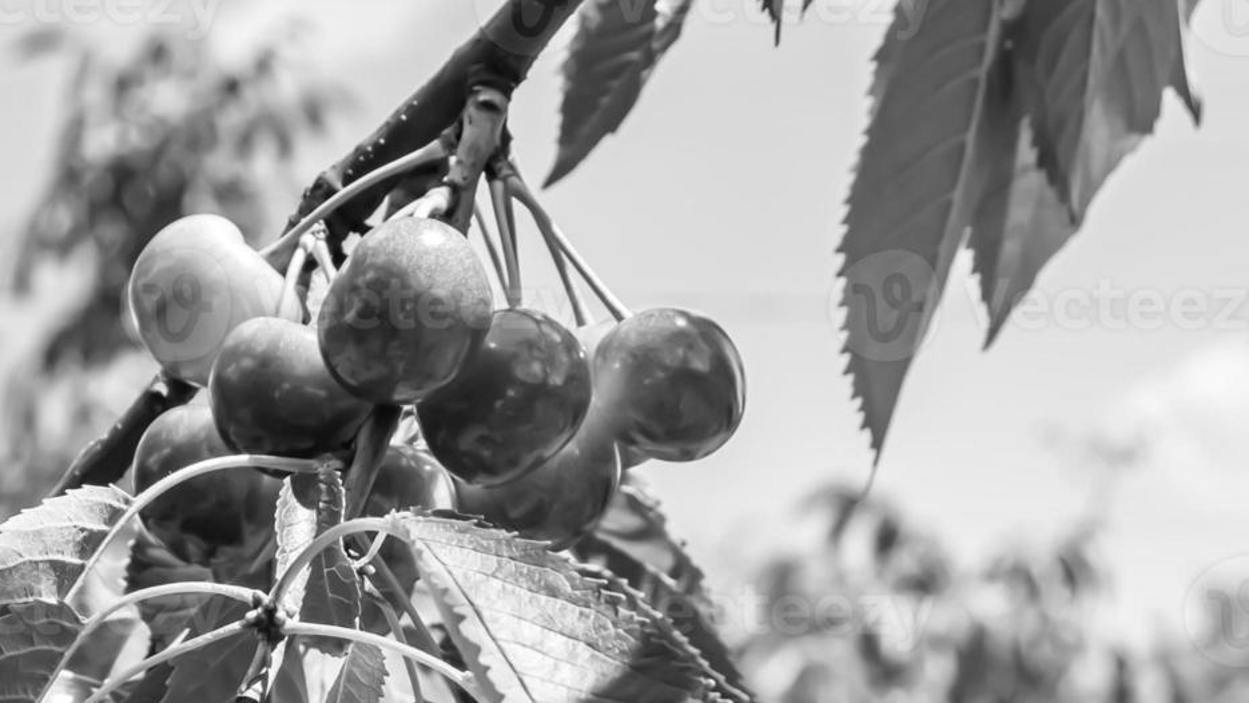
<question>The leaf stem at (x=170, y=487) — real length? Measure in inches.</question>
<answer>roughly 1.4 in</answer>
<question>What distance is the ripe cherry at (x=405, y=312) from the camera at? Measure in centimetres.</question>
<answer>roughly 31.2 cm</answer>
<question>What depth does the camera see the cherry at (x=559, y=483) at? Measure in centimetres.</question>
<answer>roughly 35.6 cm</answer>
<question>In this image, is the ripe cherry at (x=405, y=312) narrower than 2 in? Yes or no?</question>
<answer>yes</answer>
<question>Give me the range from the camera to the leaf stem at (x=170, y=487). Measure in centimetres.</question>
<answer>roughly 33.1 cm</answer>
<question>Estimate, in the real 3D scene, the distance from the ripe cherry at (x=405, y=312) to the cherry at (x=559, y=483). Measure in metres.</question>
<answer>roughly 0.053 m</answer>
